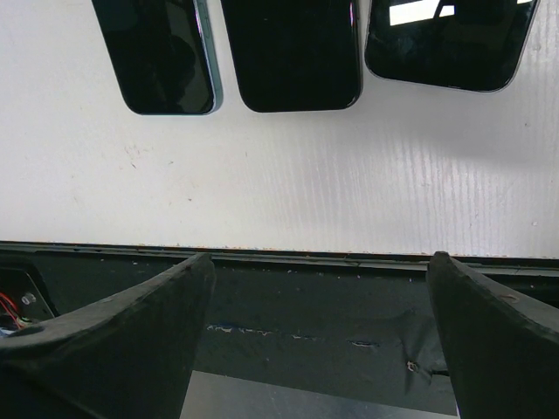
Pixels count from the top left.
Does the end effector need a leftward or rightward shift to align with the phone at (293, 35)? My answer: left.
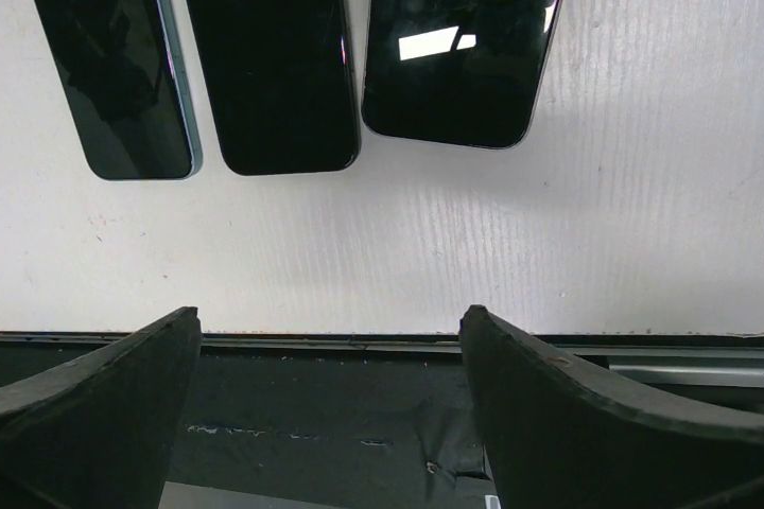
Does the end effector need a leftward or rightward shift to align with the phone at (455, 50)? My answer: right.
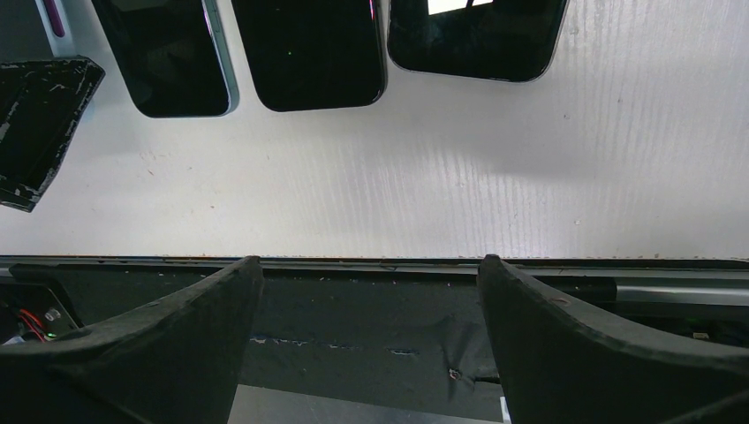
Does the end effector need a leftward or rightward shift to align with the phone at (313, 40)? My answer: left.
